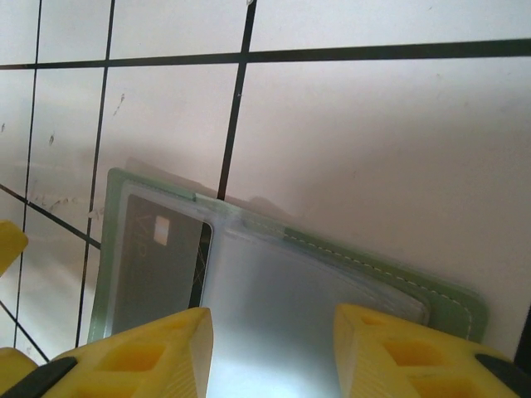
99 mm forward along the gripper axis — would that still leave it short of the black credit card seen at (164, 242)? Return a boolean.
false
Is the target, the black credit card seen at (164, 242), left or right of where the fingers are?
left
